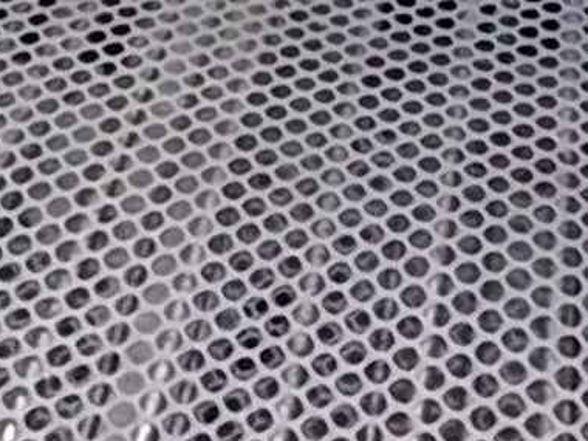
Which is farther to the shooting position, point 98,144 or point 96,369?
point 98,144

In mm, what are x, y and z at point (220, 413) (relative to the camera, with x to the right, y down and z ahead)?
(-32, 84, 466)

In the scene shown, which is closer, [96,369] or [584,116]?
[96,369]

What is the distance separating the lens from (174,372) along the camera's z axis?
481mm

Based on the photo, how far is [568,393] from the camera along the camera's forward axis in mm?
462

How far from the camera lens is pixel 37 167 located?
546 millimetres

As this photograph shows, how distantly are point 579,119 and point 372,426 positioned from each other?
0.20 m

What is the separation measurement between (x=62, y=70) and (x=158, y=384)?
197mm

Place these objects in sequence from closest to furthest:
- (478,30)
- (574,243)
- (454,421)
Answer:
(454,421) → (574,243) → (478,30)

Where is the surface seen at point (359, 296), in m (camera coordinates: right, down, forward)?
(0.031, 0.036, 0.494)

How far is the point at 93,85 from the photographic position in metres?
0.57

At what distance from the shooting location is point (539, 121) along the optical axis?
546 millimetres

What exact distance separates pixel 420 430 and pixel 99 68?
267mm

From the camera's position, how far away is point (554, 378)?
46.7 centimetres

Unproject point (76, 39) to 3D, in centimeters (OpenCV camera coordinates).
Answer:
(-12.2, -10.2, 59.2)

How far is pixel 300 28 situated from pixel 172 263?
0.17m

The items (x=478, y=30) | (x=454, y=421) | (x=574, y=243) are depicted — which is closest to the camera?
(x=454, y=421)

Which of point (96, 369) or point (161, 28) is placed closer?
point (96, 369)

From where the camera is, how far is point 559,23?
0.58m

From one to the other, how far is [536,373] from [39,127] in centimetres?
28.5

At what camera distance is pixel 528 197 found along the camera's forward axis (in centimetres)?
52.2

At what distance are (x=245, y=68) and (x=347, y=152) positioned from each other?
0.08 m

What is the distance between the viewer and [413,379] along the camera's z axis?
46.8 centimetres
